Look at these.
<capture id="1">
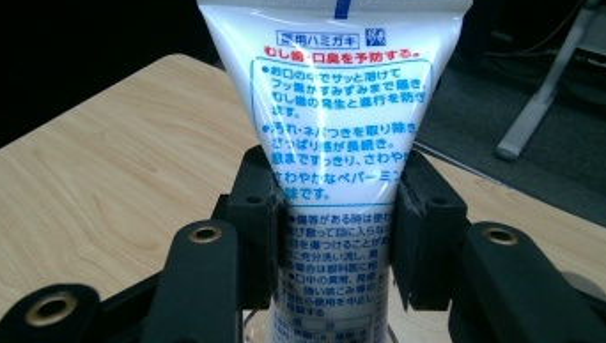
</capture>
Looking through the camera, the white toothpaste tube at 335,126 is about 3.3 inches away.
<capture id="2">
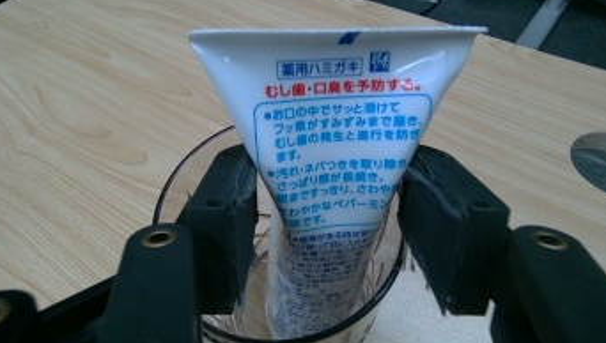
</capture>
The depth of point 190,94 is 11.5 inches.
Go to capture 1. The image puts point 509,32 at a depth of 67.7 inches.
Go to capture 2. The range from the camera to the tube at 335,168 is 3.4 inches.
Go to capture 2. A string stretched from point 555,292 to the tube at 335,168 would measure 1.8 inches.
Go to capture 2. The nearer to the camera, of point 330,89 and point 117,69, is point 330,89.
